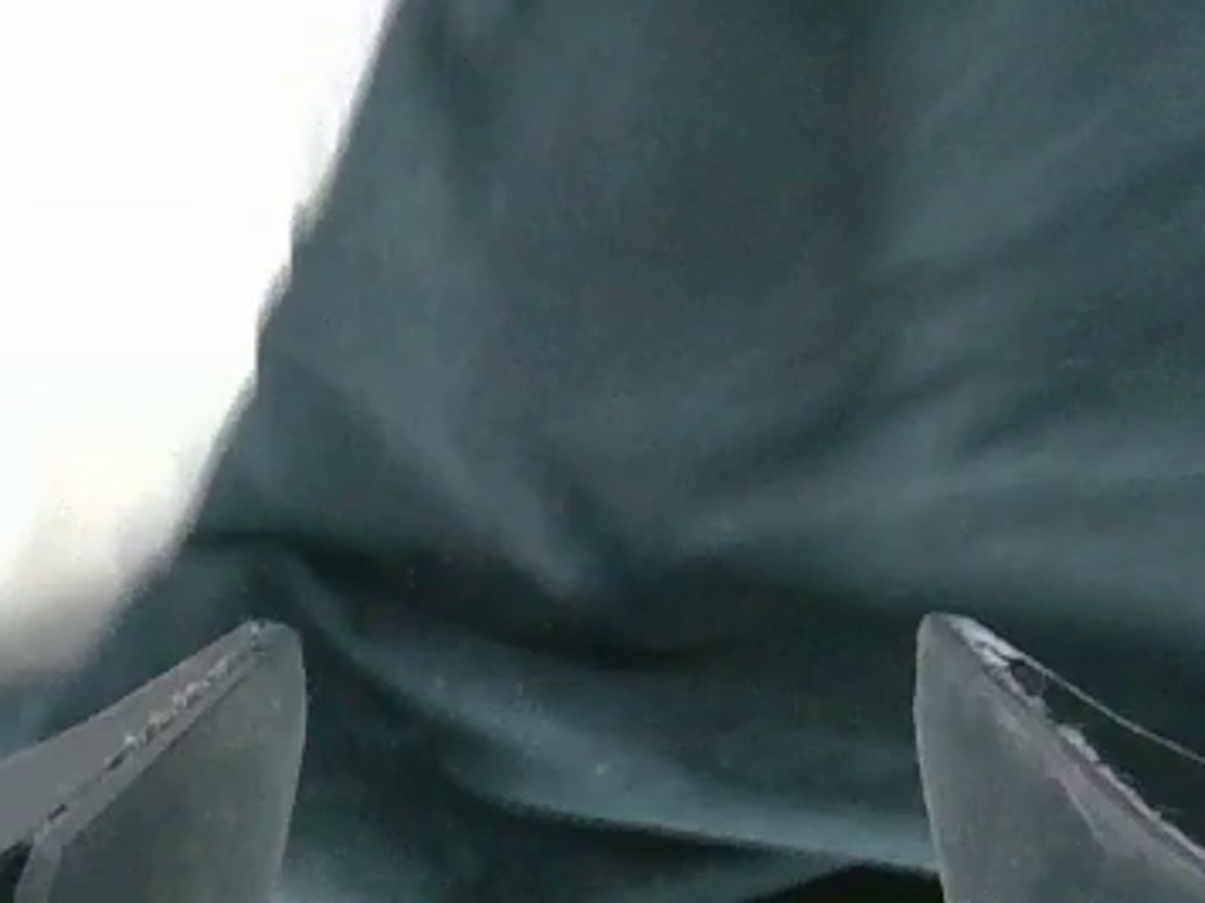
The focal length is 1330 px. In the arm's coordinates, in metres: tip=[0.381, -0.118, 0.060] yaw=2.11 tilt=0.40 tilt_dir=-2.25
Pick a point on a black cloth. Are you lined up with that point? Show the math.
Black cloth: pixel (1026, 154)
Where the gripper would land: (649, 476)
Gap right in the picture ≈ 0.044 m
Gap up in the picture ≈ 0.047 m
Picture right, in the arm's axes = (cos(yaw), sin(yaw)) = (cos(2.11), sin(2.11)) = (-0.513, 0.858)
Picture up, in the arm's axes = (-sin(yaw), cos(yaw)) = (-0.858, -0.513)
Move = gap right × picture right + gap up × picture up = 0.044 × (-0.513, 0.858) + 0.047 × (-0.858, -0.513) = (-0.063, 0.014) m
New position = tip + move = (0.381, -0.118) + (-0.063, 0.014) = (0.318, -0.104) m
Length of the move = √((-0.063)² + 0.014²) = 0.065 m
Lined up (within 0.02 m)? 0.065 ≥ 0.02, so no
